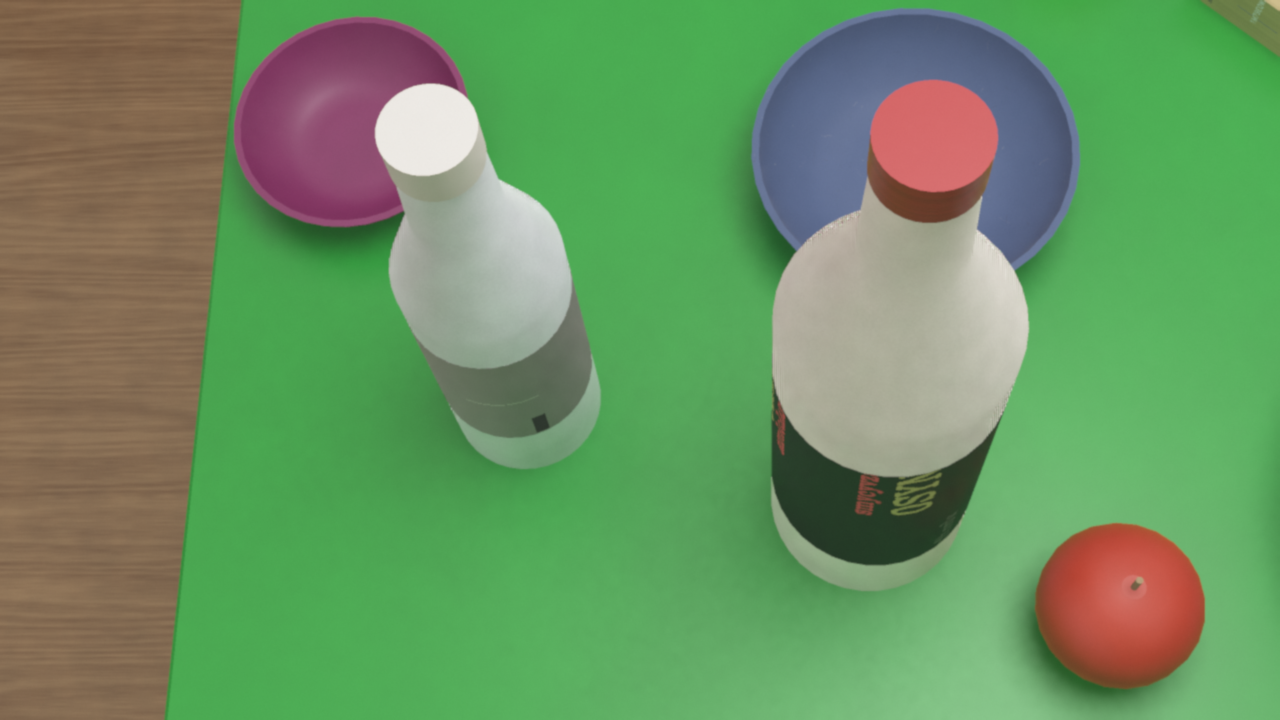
Is the bottle near x=895, y=351 out past 30 cm from the camera? Yes or no?
=> Yes.
Does the camera see point x=93, y=643 from a shorter distance than point x=583, y=218? Yes or no?
=> No.
Check whether the distance from the camera to point x=476, y=305 exceeds 23 cm. Yes or no?
=> Yes.
